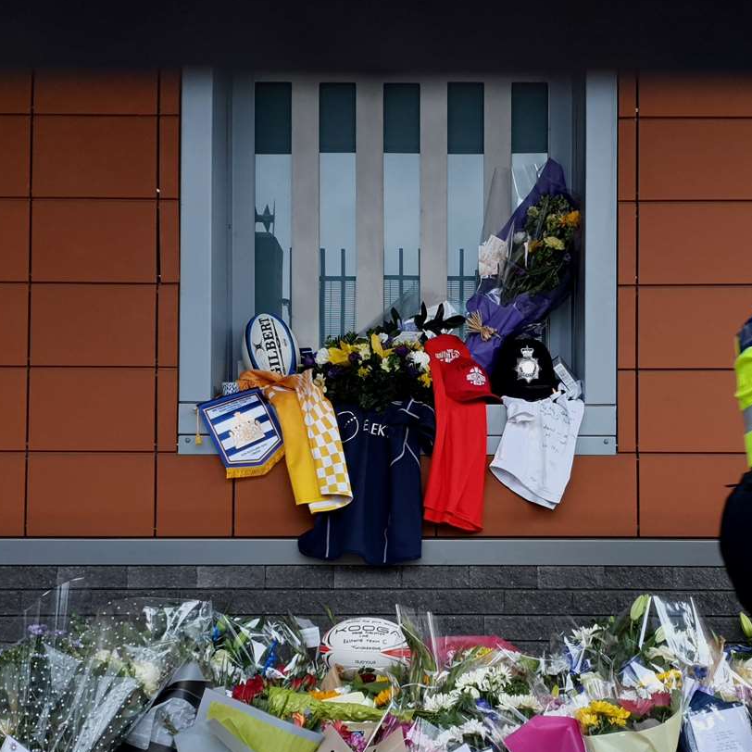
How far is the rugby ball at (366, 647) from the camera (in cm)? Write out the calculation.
Edge pixels: (323, 646), (409, 646)
Actual size ≈ 33.5 cm
Size in the image = 409 − 323 = 86 px
Focal length ≈ 1160 px
Depth = focal length × actual size / size in the image = 1160 × 33.5 / 86 = 451.9 cm
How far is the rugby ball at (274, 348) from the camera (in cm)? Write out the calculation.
Edge pixels: (271, 314), (272, 372)
Actual size ≈ 27.2 cm
Size in the image = √((272 − 271)² + (372 − 314)²) = 58 px
Depth = focal length × actual size / size in the image = 1160 × 27.2 / 58 = 544.0 cm
